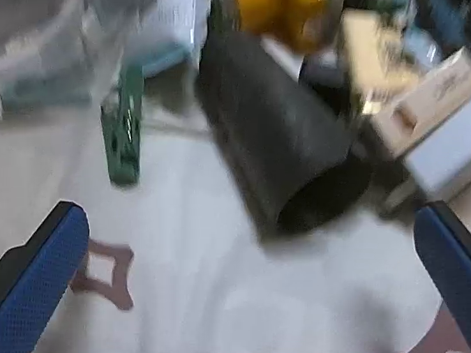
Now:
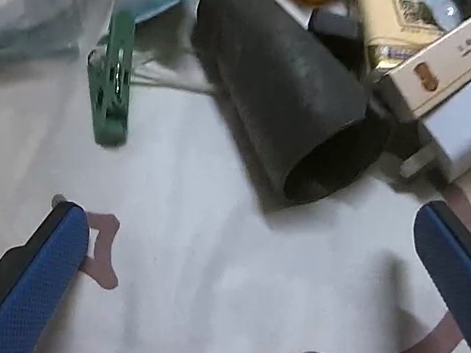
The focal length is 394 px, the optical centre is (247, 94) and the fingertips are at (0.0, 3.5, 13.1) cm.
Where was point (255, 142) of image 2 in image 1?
[252, 181]
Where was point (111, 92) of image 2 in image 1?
[124, 138]
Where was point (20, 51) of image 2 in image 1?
[37, 98]
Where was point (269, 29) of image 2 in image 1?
[263, 80]
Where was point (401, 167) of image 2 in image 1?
[385, 200]
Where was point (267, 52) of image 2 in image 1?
[262, 102]
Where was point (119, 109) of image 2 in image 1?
[130, 153]
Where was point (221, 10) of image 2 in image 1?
[220, 66]
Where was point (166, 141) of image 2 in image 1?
[173, 181]
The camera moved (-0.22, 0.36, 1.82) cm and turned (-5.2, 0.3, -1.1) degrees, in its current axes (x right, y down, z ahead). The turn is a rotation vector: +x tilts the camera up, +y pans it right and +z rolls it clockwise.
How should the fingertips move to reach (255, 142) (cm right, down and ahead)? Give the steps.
Match in image 1: (252, 181)
Lens distortion: small
Corrected for the turn = (252, 181) rotated by (5.2, -0.3, 1.1) degrees = (249, 144)
Parallax in x = 249 - 255 = -6 px, too small to triangulate
Depth by eye ≈ 13.2 cm
Right of the camera = (x - centre x) × depth / focal length = (255 - 247) × 13.2 / 394 = 0.3 cm
Down from the camera = (y - centre y) × depth / focal length = (142 - 94) × 13.2 / 394 = 1.6 cm
Offset = (right, down, depth) - fingertips = (0.3, 1.6, 13.2) - (0.0, 3.5, 13.1) = (0.3, -1.9, 0.1) cm
Between the fingers? maybe
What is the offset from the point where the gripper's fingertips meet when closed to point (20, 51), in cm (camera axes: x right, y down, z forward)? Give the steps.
Match in image 1: (37, 98)
Lens distortion: too large to triangulate
Depth by eye ≈ 16.6 cm
Right of the camera ≈ -10.9 cm
Down from the camera ≈ -2.1 cm
Offset = (right, down, depth) - fingertips = (-10.9, -2.1, 16.6) - (0.0, 3.5, 13.1) = (-10.9, -5.6, 3.5) cm
Between the fingers? no
